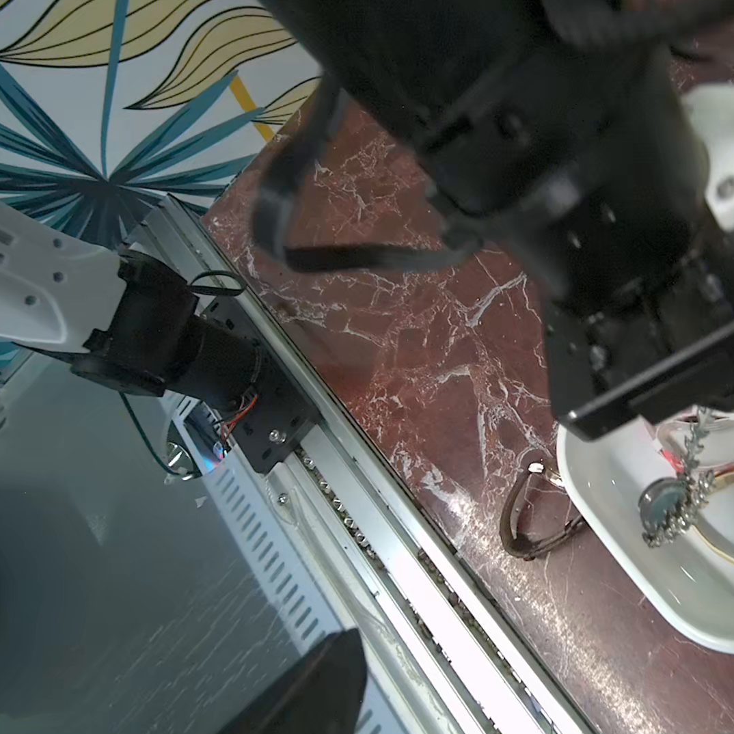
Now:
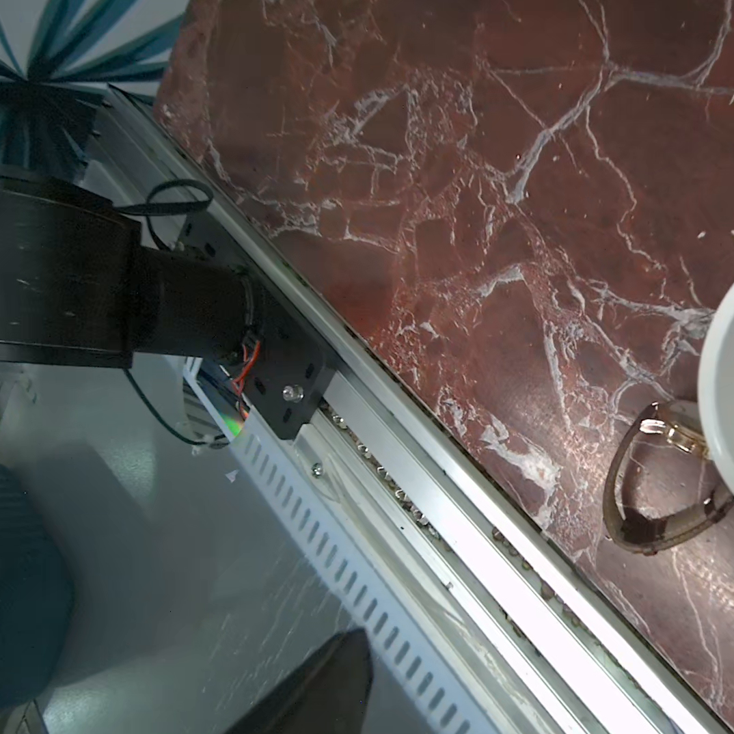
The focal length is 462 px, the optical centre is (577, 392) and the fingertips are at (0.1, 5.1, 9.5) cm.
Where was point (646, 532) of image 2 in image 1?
[528, 546]
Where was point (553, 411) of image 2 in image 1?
[477, 464]
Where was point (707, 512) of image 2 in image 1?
[567, 529]
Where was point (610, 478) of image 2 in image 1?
[508, 510]
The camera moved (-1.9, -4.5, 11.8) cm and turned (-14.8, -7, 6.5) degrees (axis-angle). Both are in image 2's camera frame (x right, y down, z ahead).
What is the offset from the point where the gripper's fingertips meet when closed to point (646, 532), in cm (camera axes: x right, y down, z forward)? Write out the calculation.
In image 1: (528, 546)
Lens distortion: small
Without the rotation = (528, 546) rotated by (14.8, 7, -6.5) degrees = (596, 422)
Shift in y = 422 - 532 = -110 px
Pixels from centre = 422 - 392 = 30 px
Depth = (focal length * move down - pixels from centre * move ahead) / shift = (462 * (-4.5) - 30 * 11.8) / (-110) = (-2079 - 354) / (-110) = -2433 / (-110) = 22.1 cm
Right of the camera ≈ 3.3 cm
Down from the camera ≈ 6.3 cm
Offset = (right, down, depth) - fingertips = (3.3, 6.3, 22.1) - (0.1, 5.1, 9.5) = (3.2, 1.2, 12.6) cm
Between the fingers? no
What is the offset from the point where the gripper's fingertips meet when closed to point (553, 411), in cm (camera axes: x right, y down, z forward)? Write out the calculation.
In image 1: (477, 464)
Lens distortion: small, but non-square pixels can throw off triangulation
Depth by eye ≈ 24.7 cm
Right of the camera = (x - centre x) * depth / focal length = (553 - 577) * 24.7 / 462 = -1.3 cm
Down from the camera = (y - centre y) * depth / focal length = (411 - 392) * 24.7 / 462 = 1.0 cm
Offset = (right, down, depth) - fingertips = (-1.3, 1.0, 24.7) - (0.1, 5.1, 9.5) = (-1.4, -4.1, 15.2) cm
Between the fingers? no
